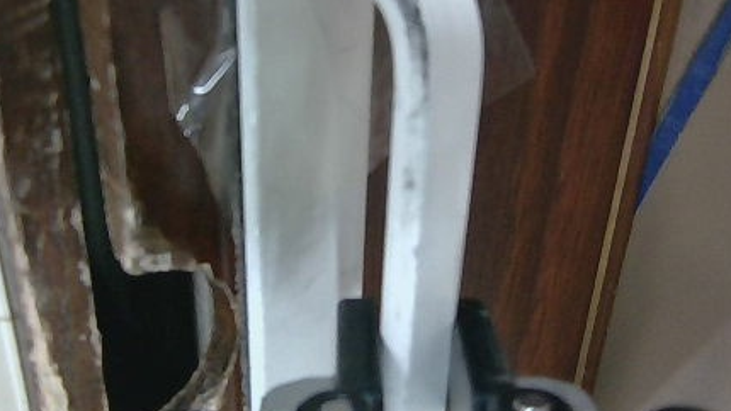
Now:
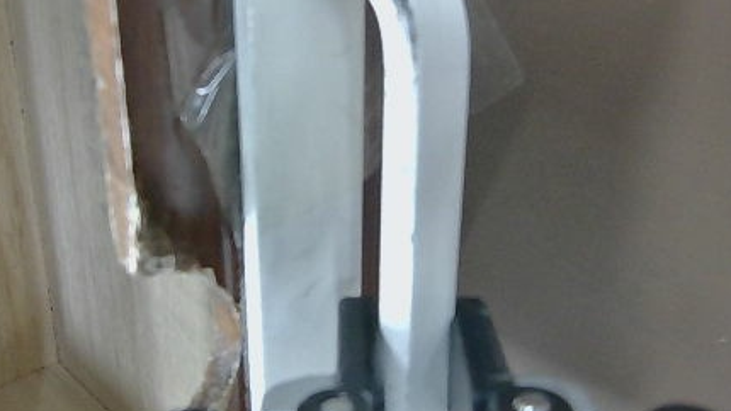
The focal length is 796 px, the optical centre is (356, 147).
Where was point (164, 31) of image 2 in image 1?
moved
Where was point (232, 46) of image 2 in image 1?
moved
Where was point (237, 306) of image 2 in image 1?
moved
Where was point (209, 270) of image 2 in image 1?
moved
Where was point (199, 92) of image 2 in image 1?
moved
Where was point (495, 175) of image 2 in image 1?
out of view
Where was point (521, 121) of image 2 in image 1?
out of view
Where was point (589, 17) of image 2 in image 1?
out of view
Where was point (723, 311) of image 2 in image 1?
out of view
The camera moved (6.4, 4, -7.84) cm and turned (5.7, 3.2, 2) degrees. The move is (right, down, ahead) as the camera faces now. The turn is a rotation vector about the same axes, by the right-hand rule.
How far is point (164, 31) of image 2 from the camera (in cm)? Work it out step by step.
Match in image 1: it moved, so can't triangulate
Depth ≈ 12.3 cm
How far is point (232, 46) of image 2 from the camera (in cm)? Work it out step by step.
Match in image 1: it moved, so can't triangulate
Depth ≈ 13.0 cm
